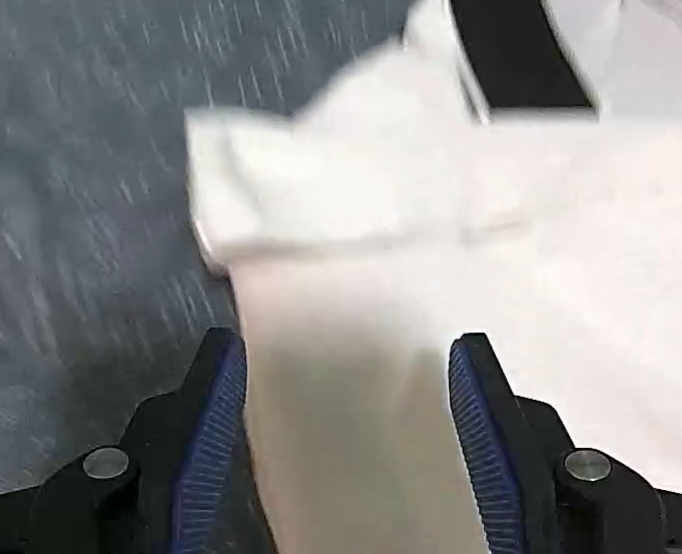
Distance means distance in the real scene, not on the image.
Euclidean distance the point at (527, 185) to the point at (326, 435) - 9.9 centimeters
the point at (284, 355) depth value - 15.4 centimeters
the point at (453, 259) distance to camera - 17.3 centimeters
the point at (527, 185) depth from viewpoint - 18.8 centimeters
